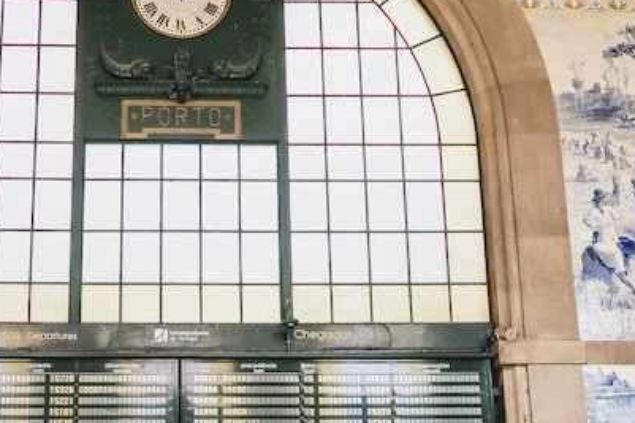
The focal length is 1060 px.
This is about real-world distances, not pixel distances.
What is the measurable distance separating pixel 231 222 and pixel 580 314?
14.2ft

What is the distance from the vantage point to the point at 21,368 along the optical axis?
1183cm

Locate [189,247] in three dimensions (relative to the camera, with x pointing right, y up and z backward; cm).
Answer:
(-159, -45, -1300)

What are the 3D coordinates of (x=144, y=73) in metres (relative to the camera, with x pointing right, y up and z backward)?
(-2.21, 1.75, -13.54)

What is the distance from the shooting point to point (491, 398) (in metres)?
12.5

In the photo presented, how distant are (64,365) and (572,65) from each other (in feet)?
24.3

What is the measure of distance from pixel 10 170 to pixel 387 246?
190 inches

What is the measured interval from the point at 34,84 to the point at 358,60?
4257 millimetres

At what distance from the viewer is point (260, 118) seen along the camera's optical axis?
13682 millimetres

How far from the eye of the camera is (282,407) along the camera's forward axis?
39.8 feet

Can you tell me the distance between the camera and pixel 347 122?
1395 centimetres

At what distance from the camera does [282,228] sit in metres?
13.2

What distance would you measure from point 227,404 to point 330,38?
519 cm

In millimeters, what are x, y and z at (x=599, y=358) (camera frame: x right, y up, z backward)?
(3265, -1736, -12677)

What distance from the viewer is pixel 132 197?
1311cm

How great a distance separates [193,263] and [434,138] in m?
3.57

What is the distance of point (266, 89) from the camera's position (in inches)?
542

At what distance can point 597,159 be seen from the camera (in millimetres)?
13638
